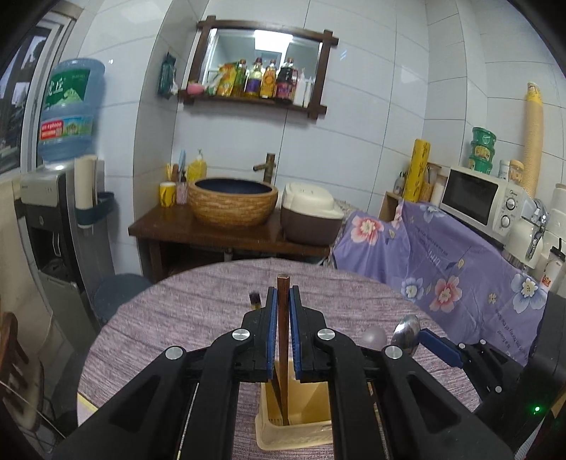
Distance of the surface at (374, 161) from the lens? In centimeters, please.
The surface at (374, 161) sits about 115.3cm away.
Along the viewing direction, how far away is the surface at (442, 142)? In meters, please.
It's roughly 0.923m from the lens.
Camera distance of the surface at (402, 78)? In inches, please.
Around 36.6in.
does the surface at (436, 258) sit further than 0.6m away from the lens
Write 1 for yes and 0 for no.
1
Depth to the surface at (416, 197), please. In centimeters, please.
That's 102.5cm.
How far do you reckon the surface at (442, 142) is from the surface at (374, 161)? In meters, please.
Around 0.465m, point to point.
